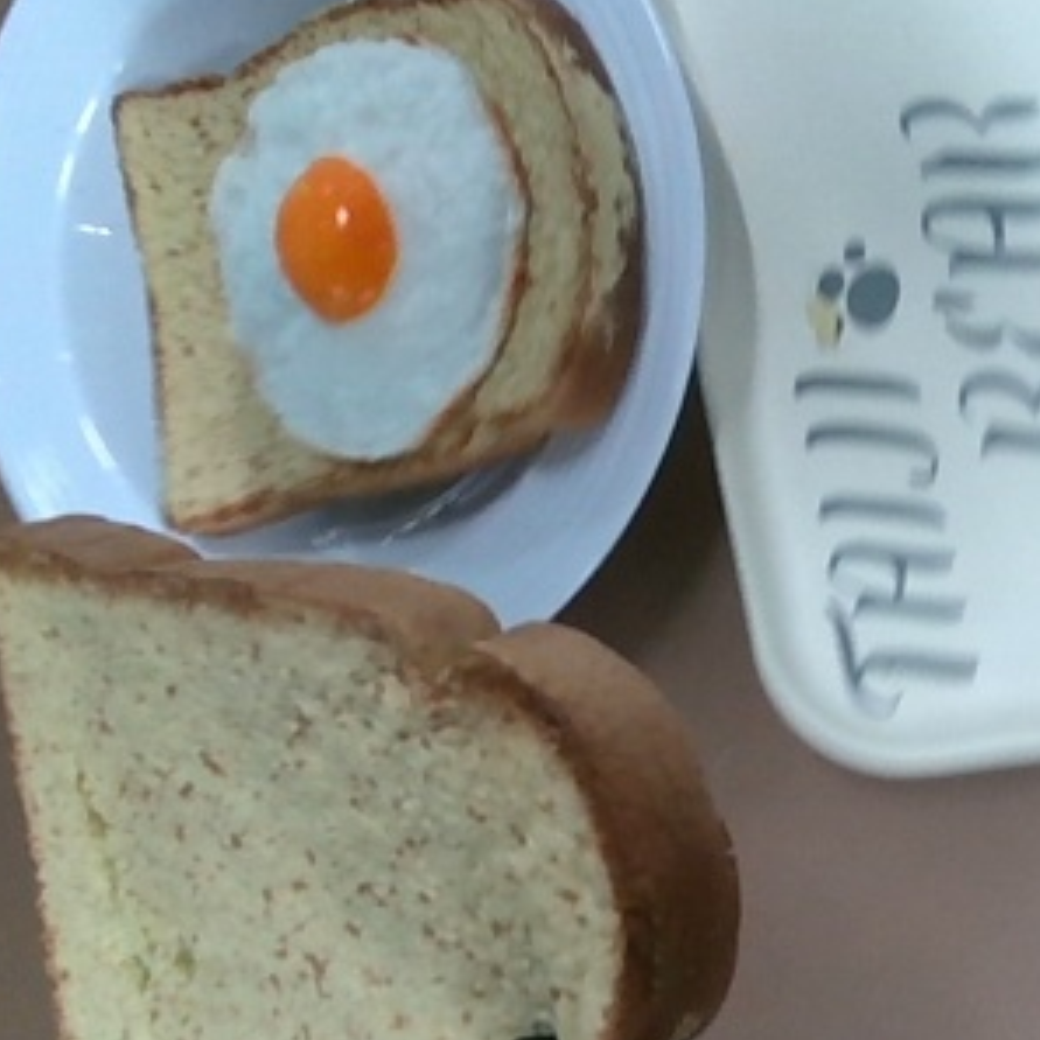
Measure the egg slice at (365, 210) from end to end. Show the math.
Actual size ≈ 9.3 cm
Opposite edges: (331, 48), (416, 445)
Size in pixels = √((416 - 331)² + (445 - 48)²) = 406 px
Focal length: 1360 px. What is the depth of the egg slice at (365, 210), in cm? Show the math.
Distance = focal length · actual size / size in pixels = 1360 · 9.3 / 406 = 31.2 cm
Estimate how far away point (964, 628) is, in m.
0.307
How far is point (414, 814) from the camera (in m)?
0.160
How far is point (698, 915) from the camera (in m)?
0.153
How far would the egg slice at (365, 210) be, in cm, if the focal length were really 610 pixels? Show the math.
Distance = focal length · actual size / size in pixels = 610 · 9.3 / 406 = 14.0 cm
